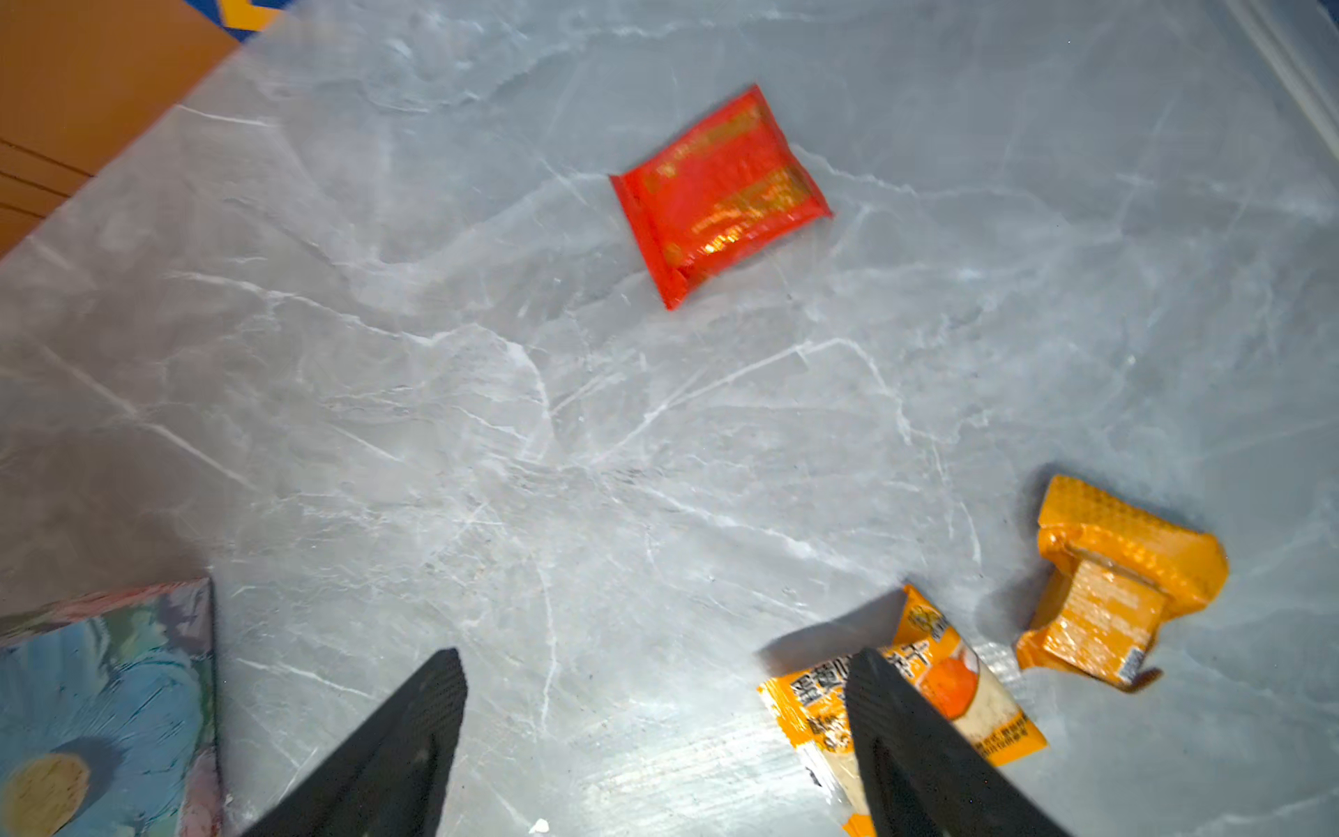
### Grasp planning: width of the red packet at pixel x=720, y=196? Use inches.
My estimate is 3.6 in.

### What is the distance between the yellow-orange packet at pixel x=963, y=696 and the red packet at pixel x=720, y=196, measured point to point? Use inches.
It comes to 9.7 in.

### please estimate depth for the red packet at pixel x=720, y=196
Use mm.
That's 247 mm.

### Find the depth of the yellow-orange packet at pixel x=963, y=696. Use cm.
Depth: 20.4 cm.

